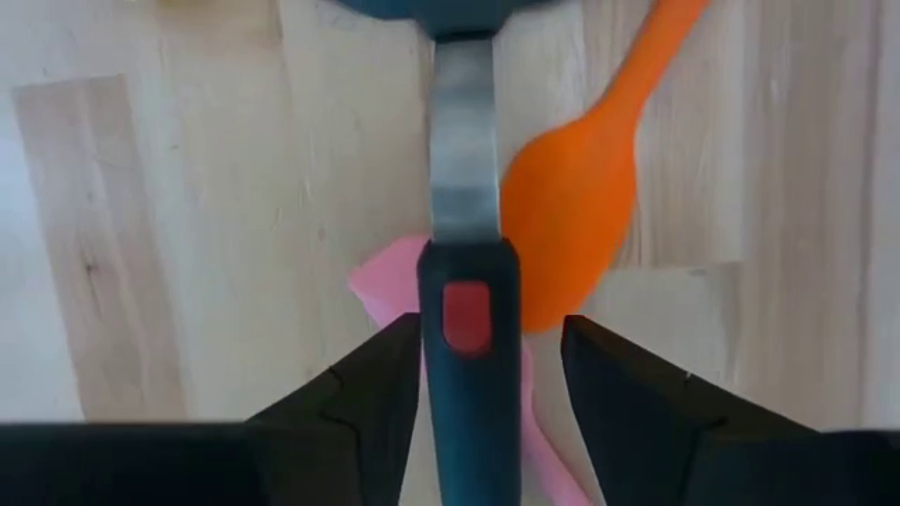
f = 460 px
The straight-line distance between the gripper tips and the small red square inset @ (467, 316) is 0.3in.
